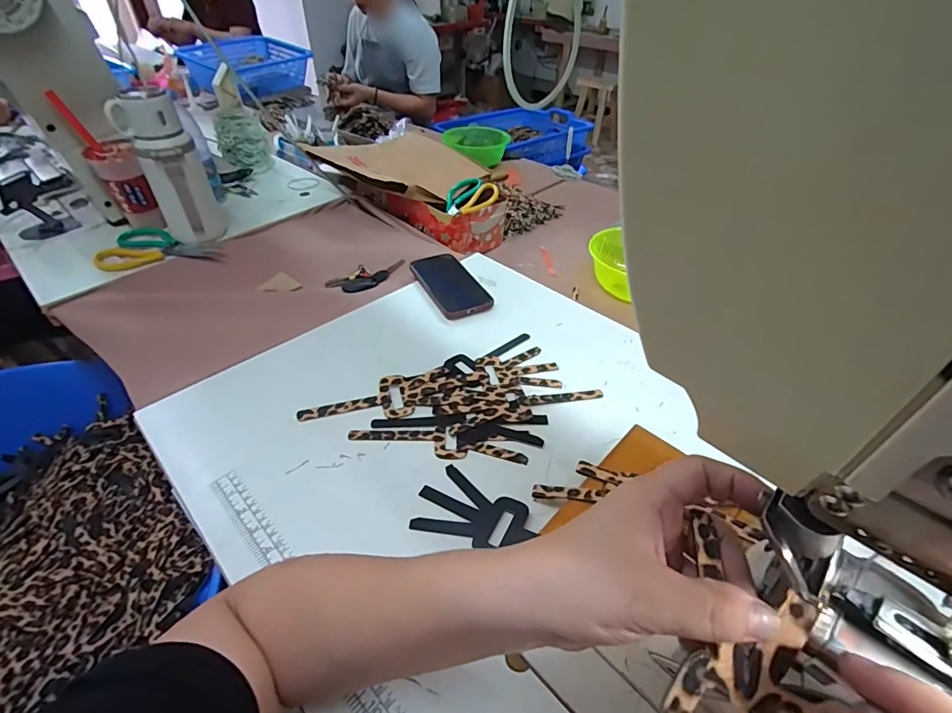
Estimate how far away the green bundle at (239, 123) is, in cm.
96.3
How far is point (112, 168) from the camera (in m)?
0.71
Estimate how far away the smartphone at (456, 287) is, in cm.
69.3
